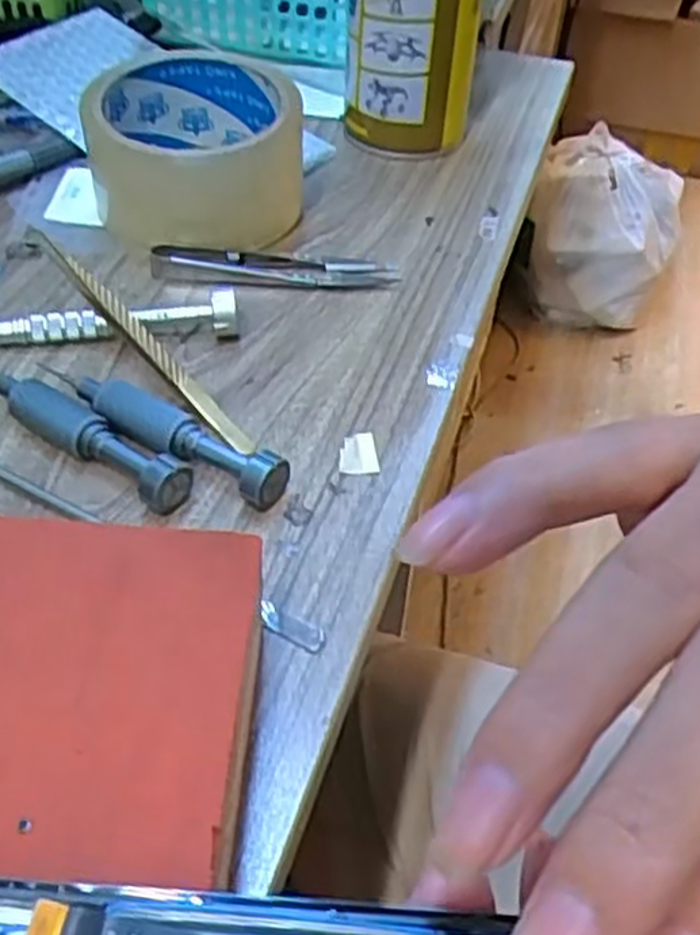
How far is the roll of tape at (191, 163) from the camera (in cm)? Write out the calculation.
Edge pixels: (85, 150), (303, 150)
Real span across the line of sight ~ 10.0 cm
Span in pixels = 303 - 85 = 218 px
Focal length ~ 950 px
Depth = focal length * real span / span in pixels = 950 * 10.0 / 218 = 43.6 cm
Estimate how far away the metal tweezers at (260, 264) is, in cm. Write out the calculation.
Edge pixels: (150, 261), (399, 279)
Real span across the line of sight ~ 10.8 cm
Span in pixels = sqrt((399 - 150)**2 + (279 - 261)**2) = 250 px
Depth = focal length * real span / span in pixels = 950 * 10.8 / 250 = 41.0 cm
